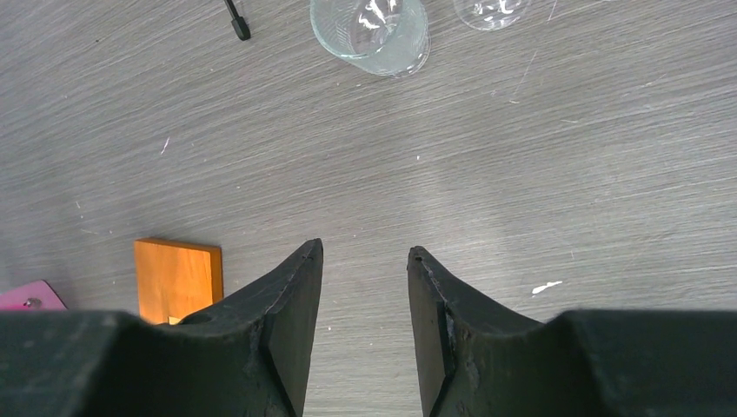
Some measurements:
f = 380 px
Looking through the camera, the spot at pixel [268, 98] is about 39.8 centimeters away.
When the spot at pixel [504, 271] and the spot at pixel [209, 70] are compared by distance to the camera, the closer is the spot at pixel [504, 271].
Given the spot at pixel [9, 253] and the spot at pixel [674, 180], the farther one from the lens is the spot at pixel [9, 253].
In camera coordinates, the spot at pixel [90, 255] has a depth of 52.7 centimeters.
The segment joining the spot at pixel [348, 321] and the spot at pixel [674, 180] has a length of 32.2 centimeters.
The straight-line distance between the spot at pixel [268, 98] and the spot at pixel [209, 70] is 8.1 centimeters.
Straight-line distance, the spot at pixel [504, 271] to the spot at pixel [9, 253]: 73.5 centimeters.
